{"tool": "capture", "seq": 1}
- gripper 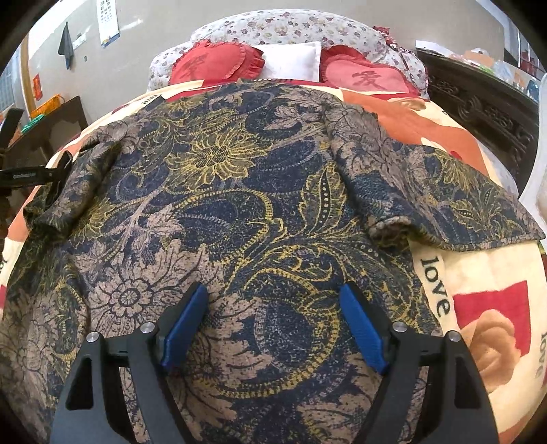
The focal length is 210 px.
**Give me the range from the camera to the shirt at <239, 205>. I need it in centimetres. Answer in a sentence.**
The camera sees the shirt at <239, 205> at a depth of 15.1 centimeters.

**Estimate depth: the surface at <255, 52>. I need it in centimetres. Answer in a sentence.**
The distance between the lens and the surface at <255, 52> is 52.0 centimeters.

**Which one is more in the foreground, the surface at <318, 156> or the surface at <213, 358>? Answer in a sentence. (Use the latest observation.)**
From the camera's viewpoint, the closer of the surface at <318, 156> and the surface at <213, 358> is the surface at <213, 358>.

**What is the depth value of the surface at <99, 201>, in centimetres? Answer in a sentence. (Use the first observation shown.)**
The distance from the camera to the surface at <99, 201> is 18.4 centimeters.

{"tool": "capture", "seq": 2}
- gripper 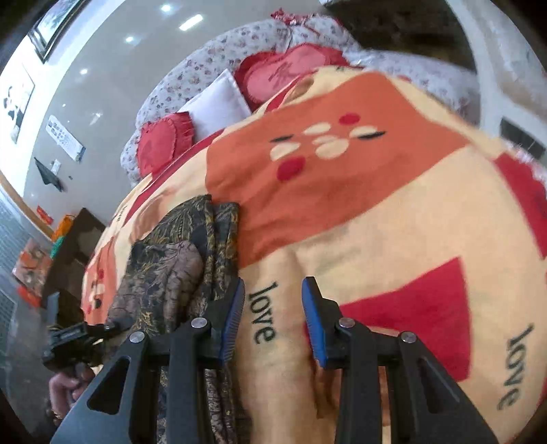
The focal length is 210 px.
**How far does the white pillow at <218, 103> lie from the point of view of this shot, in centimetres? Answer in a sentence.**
The range from the camera to the white pillow at <218, 103> is 67.6 centimeters.

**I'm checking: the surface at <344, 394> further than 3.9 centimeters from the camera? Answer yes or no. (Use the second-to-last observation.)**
Yes

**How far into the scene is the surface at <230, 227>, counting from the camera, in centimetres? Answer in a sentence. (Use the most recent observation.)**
Relative to the camera, the surface at <230, 227> sits at a depth of 22.9 centimeters.

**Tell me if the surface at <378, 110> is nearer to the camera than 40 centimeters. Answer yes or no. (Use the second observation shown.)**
Yes

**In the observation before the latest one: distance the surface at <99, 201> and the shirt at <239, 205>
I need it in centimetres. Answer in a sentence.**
A string stretched from the surface at <99, 201> to the shirt at <239, 205> would measure 18.5 centimeters.

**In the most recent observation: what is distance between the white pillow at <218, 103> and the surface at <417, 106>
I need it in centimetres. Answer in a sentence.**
The white pillow at <218, 103> and the surface at <417, 106> sit about 68.7 centimeters from each other.

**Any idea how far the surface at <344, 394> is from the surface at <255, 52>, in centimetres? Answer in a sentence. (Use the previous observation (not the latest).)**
Going straight from the surface at <344, 394> to the surface at <255, 52> covers 81.4 centimeters.

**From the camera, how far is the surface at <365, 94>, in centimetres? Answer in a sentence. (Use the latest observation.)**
In camera coordinates, the surface at <365, 94> has a depth of 25.9 centimeters.

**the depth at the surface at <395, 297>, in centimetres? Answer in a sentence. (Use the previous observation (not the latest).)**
The estimated depth of the surface at <395, 297> from the camera is 10.3 centimeters.

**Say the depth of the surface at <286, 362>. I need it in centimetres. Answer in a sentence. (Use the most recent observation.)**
The range from the camera to the surface at <286, 362> is 14.6 centimeters.

